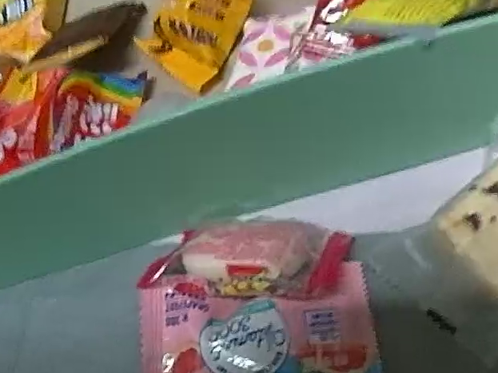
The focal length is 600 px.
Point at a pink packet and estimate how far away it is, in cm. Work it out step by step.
Location: (207, 346)
Edge pixels: (140, 347), (371, 314)
Apparent size = √((371 - 140)² + (347 - 314)²) = 233 px
Actual size ≈ 7.6 cm
Distance from the camera = focal length × actual size / apparent size = 600 × 7.6 / 233 = 19.6 cm
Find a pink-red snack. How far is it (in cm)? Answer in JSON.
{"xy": [238, 259], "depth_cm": 18.9}
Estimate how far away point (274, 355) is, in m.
0.176
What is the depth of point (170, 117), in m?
0.173
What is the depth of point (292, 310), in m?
0.179
